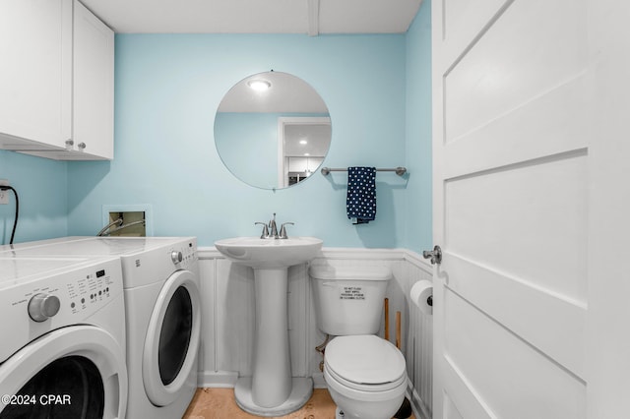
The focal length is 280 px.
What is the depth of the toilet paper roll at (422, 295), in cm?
107.6
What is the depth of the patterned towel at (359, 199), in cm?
171.5
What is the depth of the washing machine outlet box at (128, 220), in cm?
181.7
